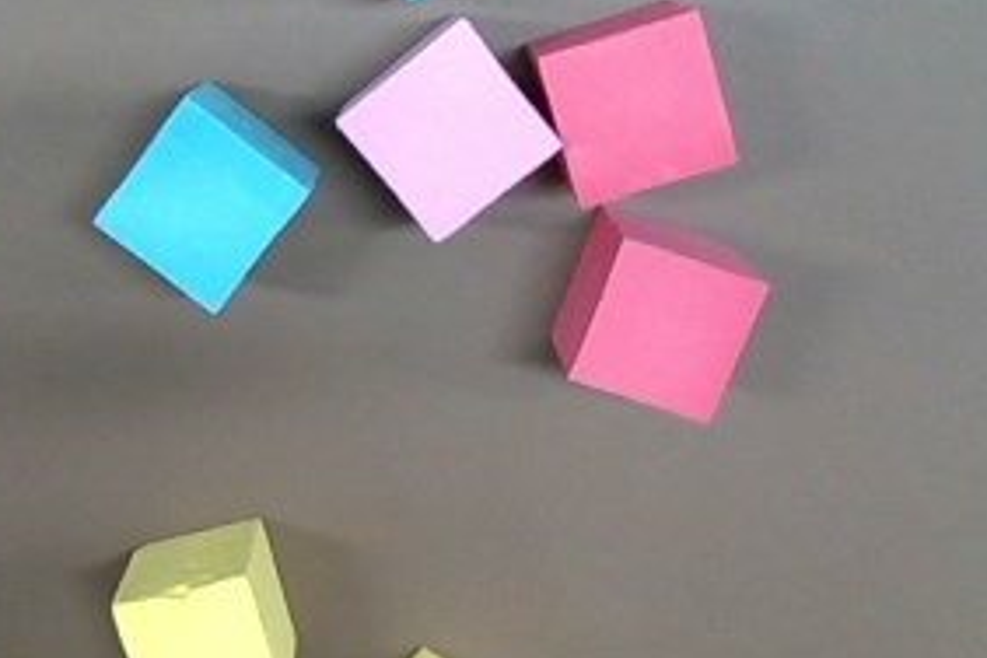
Operator: Edge to edge, how wide is the pink block at pixel (x=449, y=127)?
(1) 86 mm
(2) 56 mm
(3) 36 mm
(4) 134 mm
Robot: 2
Operator: So how far away from us is the cyan block at pixel (x=215, y=187) in this picture?
(1) 504 mm
(2) 787 mm
Robot: 1
